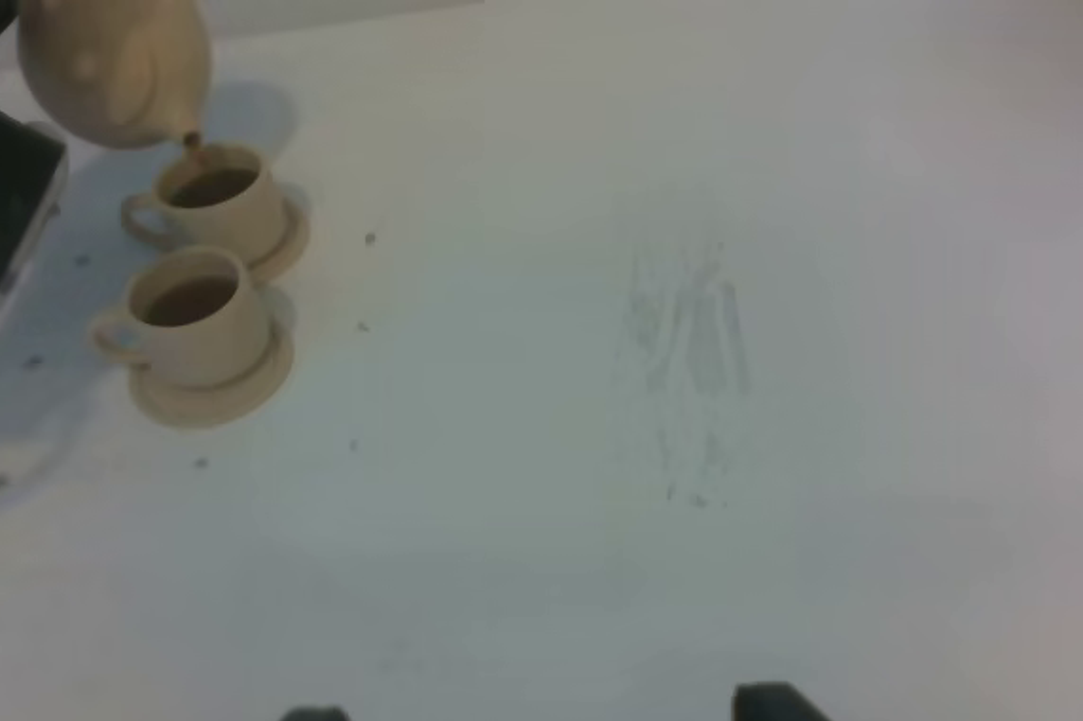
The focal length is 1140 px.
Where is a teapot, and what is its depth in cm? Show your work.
Location: (114, 69)
Edge pixels: (23, 74), (211, 74)
Size in pixels = 211 - 23 = 188 px
True size ≈ 8.6 cm
Depth = focal length · true size / size in pixels = 1140 · 8.6 / 188 = 52.1 cm
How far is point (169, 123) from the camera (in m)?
0.520
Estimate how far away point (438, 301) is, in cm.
55.3
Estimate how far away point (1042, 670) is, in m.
0.390
